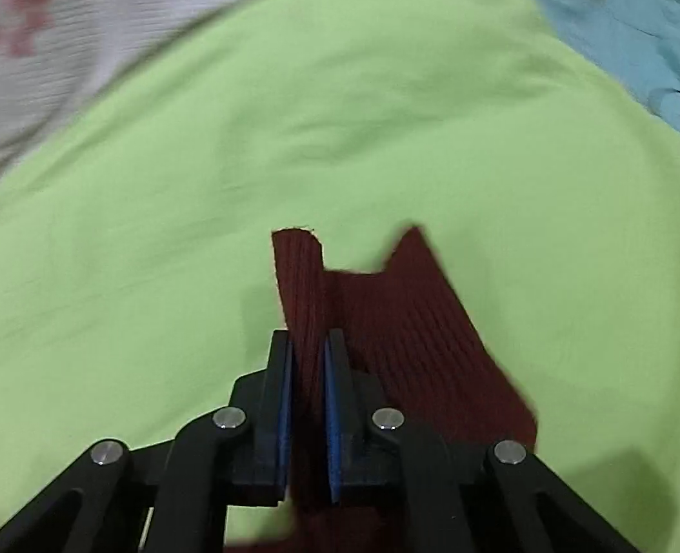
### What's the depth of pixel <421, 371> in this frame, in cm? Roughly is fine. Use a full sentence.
Relative to the camera, pixel <421, 371> sits at a depth of 13 centimetres.

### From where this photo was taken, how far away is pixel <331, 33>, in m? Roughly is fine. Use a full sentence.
Pixel <331, 33> has a depth from the camera of 0.23 metres.

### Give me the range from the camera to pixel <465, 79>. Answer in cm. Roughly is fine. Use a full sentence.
From where the picture was taken, pixel <465, 79> is about 20 centimetres away.

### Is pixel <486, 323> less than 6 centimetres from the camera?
Nope.

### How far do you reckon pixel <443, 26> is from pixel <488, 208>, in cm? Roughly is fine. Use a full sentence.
From pixel <443, 26> to pixel <488, 208> it is 14 centimetres.

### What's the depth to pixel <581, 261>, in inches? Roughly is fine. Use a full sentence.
Pixel <581, 261> lies at roughly 5 inches from the camera.

